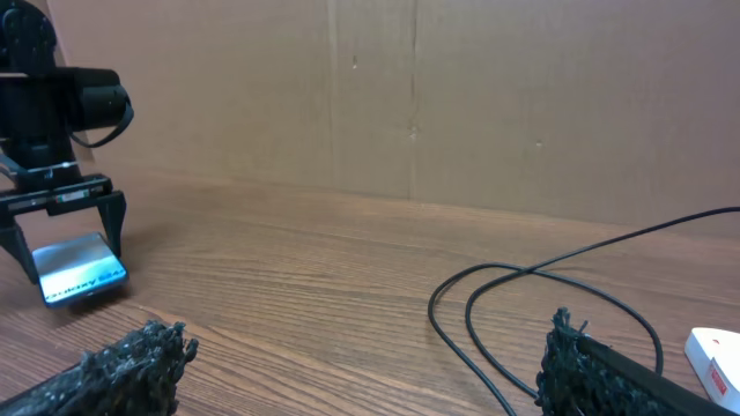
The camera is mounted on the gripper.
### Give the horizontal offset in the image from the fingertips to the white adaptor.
Right by 283 mm

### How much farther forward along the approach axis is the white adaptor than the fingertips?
162 mm

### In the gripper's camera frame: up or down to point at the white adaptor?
Down

